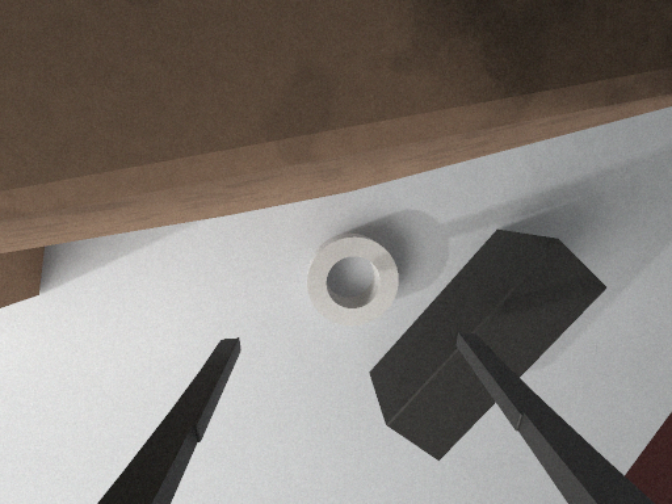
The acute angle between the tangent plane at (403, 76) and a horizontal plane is 0°.
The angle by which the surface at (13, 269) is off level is 90°.
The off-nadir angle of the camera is 12°.
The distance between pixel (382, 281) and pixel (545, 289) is 3.2 in.
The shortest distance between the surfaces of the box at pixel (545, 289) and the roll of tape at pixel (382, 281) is 1.2 in.
